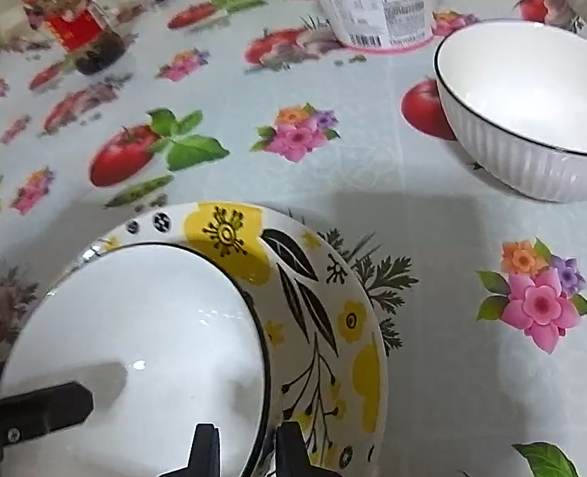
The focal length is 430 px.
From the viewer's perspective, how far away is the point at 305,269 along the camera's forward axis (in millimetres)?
170

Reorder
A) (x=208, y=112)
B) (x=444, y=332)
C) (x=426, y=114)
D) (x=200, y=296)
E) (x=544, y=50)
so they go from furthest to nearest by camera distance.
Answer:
(x=208, y=112), (x=426, y=114), (x=544, y=50), (x=444, y=332), (x=200, y=296)

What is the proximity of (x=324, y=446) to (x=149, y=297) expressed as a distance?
0.09 meters

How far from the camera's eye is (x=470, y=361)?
0.17 meters

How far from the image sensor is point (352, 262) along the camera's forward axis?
0.699 ft

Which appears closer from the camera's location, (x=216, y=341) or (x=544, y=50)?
(x=216, y=341)

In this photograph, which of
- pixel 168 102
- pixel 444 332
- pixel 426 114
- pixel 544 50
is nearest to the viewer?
pixel 444 332

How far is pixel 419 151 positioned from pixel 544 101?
0.289ft

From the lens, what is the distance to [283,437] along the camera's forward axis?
0.337 ft

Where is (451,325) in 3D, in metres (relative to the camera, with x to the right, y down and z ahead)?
(0.072, 0.036, 0.182)

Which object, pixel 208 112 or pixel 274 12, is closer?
pixel 208 112

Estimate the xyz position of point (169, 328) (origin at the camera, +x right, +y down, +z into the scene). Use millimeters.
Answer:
(-46, 33, 154)

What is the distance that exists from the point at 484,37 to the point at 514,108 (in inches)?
1.82

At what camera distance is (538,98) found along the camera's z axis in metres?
0.22

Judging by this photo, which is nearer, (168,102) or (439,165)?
(439,165)

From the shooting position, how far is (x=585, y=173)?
149 millimetres

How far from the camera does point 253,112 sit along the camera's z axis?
1.005 ft

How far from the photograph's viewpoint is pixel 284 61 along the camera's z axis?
13.37 inches

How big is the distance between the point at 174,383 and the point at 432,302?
0.12m

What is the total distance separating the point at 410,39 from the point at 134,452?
0.33 metres

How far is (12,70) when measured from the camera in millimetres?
555

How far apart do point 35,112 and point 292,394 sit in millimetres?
487

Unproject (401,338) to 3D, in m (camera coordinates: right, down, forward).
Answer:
(0.049, 0.043, 0.184)
